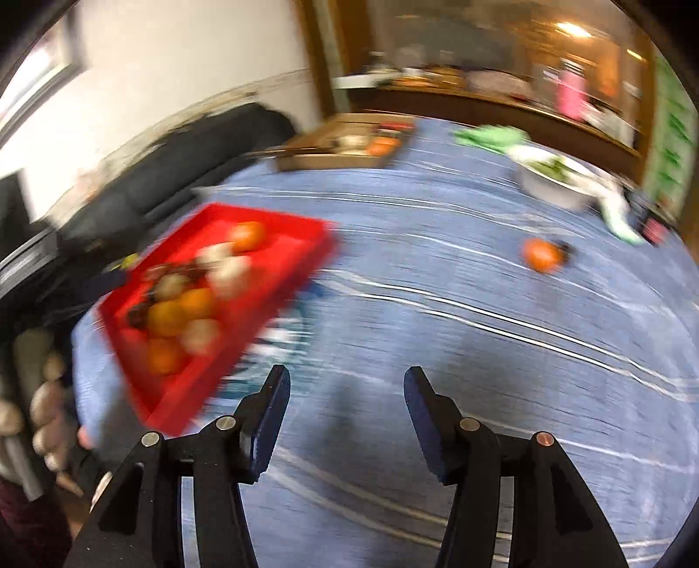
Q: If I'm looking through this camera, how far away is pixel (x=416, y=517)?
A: 4 in
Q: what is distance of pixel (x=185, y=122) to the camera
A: 37 in
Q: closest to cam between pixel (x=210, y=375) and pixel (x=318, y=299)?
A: Pixel (x=210, y=375)
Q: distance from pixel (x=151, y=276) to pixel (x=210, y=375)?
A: 7 in
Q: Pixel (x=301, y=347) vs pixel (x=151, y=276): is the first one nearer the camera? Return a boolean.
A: True
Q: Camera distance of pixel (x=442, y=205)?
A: 12 in
